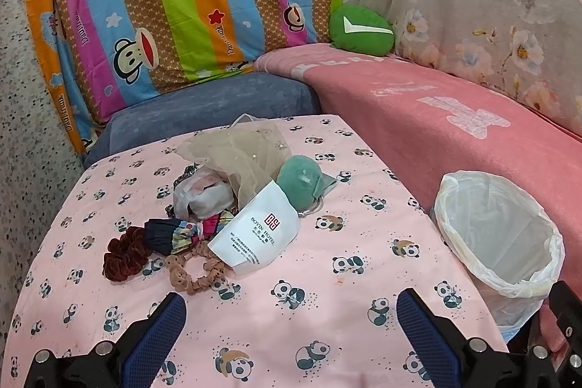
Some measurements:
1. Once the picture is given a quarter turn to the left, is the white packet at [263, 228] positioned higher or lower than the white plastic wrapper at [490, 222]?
lower
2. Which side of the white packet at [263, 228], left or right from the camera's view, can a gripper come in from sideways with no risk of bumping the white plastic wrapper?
left
